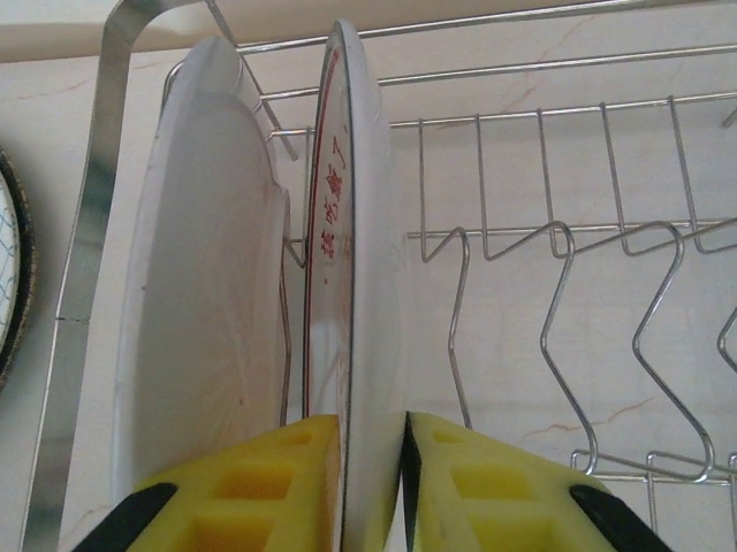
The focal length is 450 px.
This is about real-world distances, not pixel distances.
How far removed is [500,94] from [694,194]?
0.11 metres

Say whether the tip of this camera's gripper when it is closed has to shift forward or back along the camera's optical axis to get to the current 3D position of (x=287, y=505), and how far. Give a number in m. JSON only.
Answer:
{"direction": "back", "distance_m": 0.035}

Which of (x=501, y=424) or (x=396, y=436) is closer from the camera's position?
(x=396, y=436)

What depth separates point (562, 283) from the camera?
0.23m

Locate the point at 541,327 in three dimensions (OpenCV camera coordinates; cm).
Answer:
(8.8, 2.6, 22.6)

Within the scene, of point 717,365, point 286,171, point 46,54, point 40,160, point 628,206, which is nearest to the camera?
point 717,365

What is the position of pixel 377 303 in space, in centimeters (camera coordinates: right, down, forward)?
(0.2, 0.4, 7.5)

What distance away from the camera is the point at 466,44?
0.868 ft

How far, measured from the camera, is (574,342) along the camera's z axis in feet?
0.73

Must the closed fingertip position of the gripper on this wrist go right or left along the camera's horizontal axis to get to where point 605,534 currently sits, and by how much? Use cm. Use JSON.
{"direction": "right", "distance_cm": 2.7}

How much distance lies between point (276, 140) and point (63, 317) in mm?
163

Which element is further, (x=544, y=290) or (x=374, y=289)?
(x=544, y=290)

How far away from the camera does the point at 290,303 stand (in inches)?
9.78

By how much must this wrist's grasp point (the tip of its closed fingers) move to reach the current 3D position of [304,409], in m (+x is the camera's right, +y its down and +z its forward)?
(-0.032, 0.033, 0.131)

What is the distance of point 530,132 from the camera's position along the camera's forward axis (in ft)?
0.81

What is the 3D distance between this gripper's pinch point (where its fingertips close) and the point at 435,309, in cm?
14.8

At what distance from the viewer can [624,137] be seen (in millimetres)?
238

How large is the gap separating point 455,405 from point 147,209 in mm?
188

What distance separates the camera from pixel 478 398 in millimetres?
224

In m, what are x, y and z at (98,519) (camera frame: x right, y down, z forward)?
(-0.147, 0.134, 0.246)

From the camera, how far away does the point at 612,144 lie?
0.781 ft

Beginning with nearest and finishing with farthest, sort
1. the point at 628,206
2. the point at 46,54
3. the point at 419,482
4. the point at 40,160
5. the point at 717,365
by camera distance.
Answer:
the point at 419,482, the point at 717,365, the point at 628,206, the point at 40,160, the point at 46,54

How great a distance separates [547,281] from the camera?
9.05 inches

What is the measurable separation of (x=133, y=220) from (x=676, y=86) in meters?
0.32

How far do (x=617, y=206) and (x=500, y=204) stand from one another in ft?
0.19

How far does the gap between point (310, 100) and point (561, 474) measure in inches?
10.12

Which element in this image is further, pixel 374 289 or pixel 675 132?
pixel 675 132
